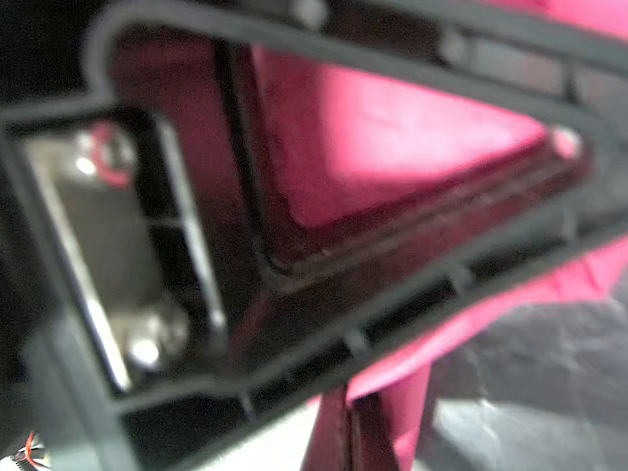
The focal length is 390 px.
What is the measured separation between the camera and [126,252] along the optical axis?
46mm

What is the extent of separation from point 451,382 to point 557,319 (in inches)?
1.08

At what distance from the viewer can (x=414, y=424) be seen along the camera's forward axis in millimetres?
89

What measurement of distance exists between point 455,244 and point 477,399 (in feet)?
0.160

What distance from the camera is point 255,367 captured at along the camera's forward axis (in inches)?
1.95

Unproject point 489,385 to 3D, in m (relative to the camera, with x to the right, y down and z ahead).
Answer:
(0.036, 0.028, 0.079)

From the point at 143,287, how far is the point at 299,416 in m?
0.093

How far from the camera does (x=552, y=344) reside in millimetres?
68

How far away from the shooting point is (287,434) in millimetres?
135

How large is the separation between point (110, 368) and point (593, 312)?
0.230ft

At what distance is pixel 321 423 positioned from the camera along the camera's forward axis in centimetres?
8.3

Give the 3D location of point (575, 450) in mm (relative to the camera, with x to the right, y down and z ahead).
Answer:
(47, 36, 69)

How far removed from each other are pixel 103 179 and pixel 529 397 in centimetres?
7.8

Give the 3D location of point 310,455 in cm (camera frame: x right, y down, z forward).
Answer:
(0.0, 3.7, 7.5)

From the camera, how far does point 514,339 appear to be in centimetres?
7.2

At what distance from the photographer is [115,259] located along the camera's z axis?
0.045 meters

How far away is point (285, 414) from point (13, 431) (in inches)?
1.35

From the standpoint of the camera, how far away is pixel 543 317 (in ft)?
0.222
